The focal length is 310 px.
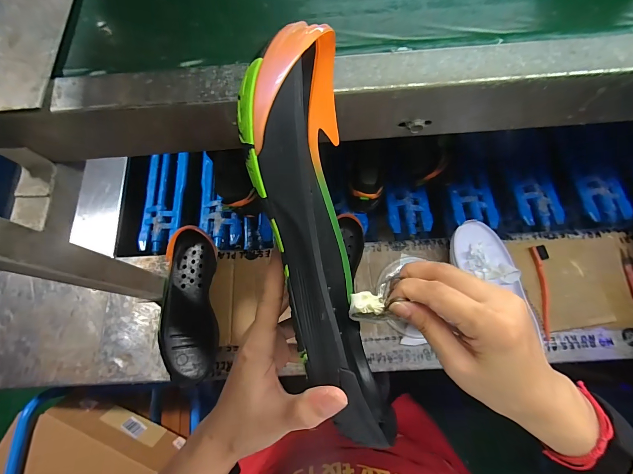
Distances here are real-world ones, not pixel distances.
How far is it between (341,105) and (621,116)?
11.89 inches

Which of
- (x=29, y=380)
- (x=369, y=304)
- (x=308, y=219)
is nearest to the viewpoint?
(x=308, y=219)

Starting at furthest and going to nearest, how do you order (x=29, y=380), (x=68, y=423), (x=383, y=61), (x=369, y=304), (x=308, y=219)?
(x=68, y=423) > (x=29, y=380) > (x=383, y=61) > (x=369, y=304) > (x=308, y=219)

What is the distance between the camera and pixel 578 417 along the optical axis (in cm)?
20.5

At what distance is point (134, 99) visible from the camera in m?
0.28

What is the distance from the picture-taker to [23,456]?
25.02 inches

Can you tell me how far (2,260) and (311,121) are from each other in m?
0.31

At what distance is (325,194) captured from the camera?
25.1cm

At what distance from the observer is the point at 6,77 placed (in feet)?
0.90

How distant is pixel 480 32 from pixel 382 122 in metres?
0.12

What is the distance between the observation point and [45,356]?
23.00 inches

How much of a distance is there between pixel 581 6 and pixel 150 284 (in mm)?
654

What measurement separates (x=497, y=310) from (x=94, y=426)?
847mm

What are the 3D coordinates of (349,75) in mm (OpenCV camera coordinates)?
(30, -143, 274)

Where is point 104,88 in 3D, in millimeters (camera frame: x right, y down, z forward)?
(-192, -134, 279)

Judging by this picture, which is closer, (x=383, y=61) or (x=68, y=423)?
(x=383, y=61)

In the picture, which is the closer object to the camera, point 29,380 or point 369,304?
point 369,304

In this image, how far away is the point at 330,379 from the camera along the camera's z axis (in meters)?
0.18

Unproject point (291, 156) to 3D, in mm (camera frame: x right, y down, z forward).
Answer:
(-13, -43, 164)

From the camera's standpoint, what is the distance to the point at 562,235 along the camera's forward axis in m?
0.60

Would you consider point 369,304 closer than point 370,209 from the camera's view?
Yes

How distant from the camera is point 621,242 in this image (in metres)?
0.59

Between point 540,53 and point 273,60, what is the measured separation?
0.853ft
